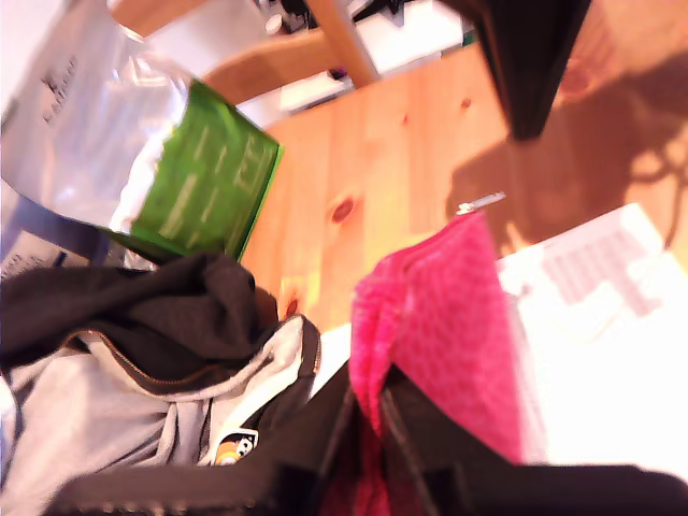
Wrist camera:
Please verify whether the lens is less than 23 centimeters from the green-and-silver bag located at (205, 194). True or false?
False.
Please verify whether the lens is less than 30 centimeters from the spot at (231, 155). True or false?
False.
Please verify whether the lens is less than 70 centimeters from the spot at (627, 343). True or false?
True.
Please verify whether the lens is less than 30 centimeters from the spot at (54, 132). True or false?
False.
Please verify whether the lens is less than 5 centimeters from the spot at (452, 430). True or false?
False.
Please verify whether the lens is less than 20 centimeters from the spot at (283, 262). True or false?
False.
